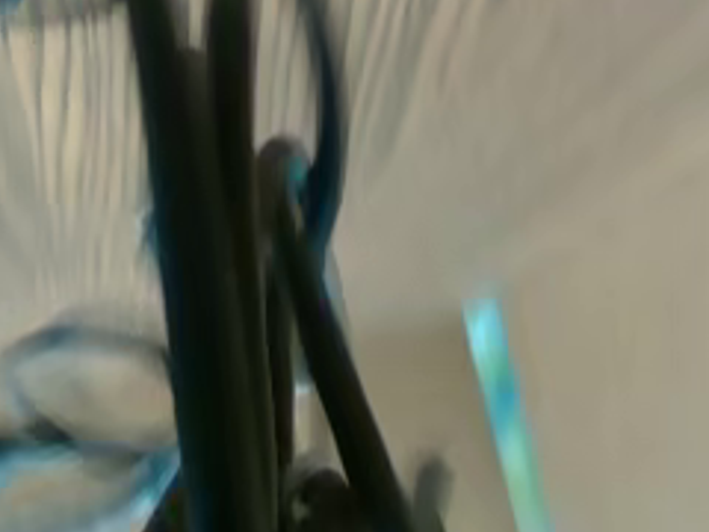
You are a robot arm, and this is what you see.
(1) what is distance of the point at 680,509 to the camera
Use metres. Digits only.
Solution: 0.779
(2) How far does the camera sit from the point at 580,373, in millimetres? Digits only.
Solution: 889
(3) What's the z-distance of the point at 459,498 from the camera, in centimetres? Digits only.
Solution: 106.1
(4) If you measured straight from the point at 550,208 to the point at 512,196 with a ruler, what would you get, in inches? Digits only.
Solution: 2.8
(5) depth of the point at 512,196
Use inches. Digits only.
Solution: 24.5
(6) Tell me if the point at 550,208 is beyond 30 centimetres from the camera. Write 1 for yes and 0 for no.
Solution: 1
